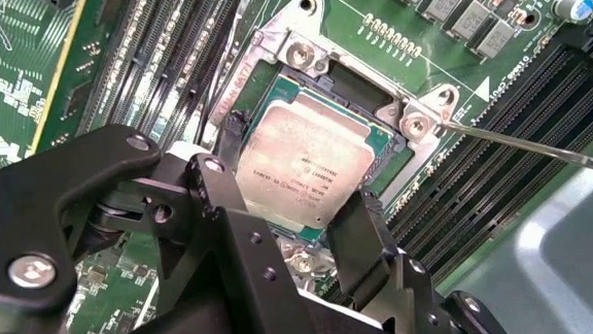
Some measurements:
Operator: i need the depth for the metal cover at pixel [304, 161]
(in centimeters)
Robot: I'd say 14.2 centimeters.
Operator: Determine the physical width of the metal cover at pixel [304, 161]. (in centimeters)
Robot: Approximately 4.3 centimeters.
